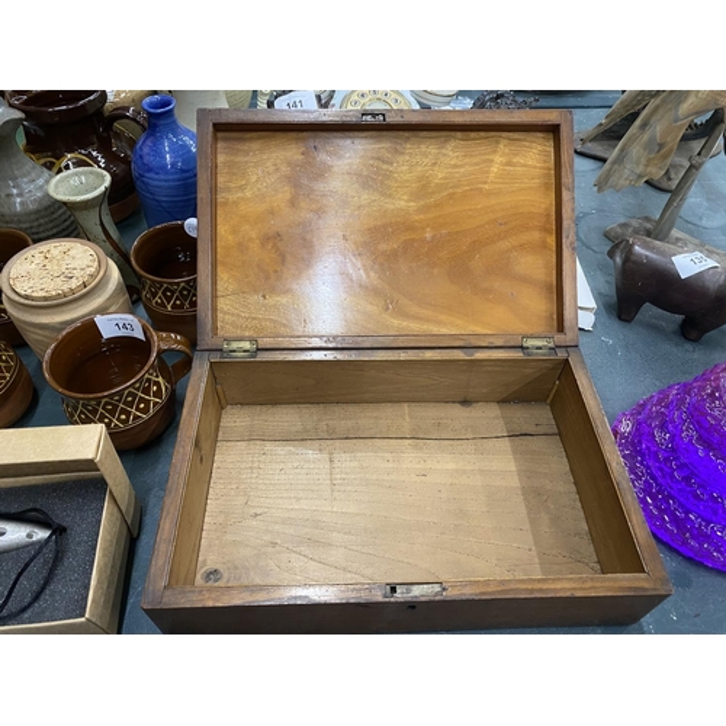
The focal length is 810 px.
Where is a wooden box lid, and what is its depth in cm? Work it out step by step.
Location: (386, 228)
Edges: (201, 228), (572, 228)
Apparent size = 572 - 201 = 371 px
True size ≈ 29.1 cm
Distance from the camera = focal length × true size / apparent size = 810 × 29.1 / 371 = 63.5 cm
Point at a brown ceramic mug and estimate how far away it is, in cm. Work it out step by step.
Location: (118, 376)
Edges: (51, 344), (174, 402)
Apparent size = √((174 - 51)² + (402 - 344)²) = 136 px
True size ≈ 10.8 cm
Distance from the camera = focal length × true size / apparent size = 810 × 10.8 / 136 = 64.3 cm
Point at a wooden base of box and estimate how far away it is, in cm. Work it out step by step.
Location: (400, 498)
Edges: (169, 494), (635, 503)
Apparent size = √((635 - 169)² + (503 - 494)²) = 466 px
True size ≈ 34.9 cm
Distance from the camera = focal length × true size / apparent size = 810 × 34.9 / 466 = 60.7 cm
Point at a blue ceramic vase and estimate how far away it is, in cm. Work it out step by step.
Location: (164, 164)
Edges: (160, 95), (169, 221)
Apparent size = √((169 - 160)² + (221 - 95)²) = 126 px
True size ≈ 11.8 cm
Distance from the camera = focal length × true size / apparent size = 810 × 11.8 / 126 = 75.9 cm
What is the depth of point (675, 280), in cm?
76.0
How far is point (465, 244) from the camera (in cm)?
64.2
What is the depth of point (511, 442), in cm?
65.0
